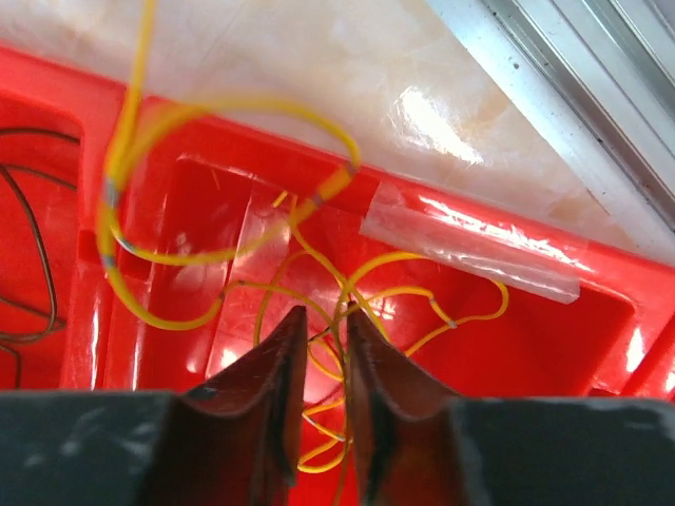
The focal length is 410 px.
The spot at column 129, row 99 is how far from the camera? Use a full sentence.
Seen from the camera, the spot at column 129, row 99 lies at a depth of 7.9 cm.
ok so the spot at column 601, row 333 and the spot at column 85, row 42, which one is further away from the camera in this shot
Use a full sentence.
Of the spot at column 601, row 333 and the spot at column 85, row 42, the more remote from the camera is the spot at column 85, row 42.
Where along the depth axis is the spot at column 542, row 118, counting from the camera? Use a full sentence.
The estimated depth of the spot at column 542, row 118 from the camera is 15.6 cm.
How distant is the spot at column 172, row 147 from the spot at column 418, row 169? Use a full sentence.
The distance from the spot at column 418, row 169 to the spot at column 172, row 147 is 10.0 cm.
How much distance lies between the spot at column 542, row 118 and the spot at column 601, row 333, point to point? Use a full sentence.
As the crow flies, the spot at column 542, row 118 to the spot at column 601, row 333 is 9.4 cm.
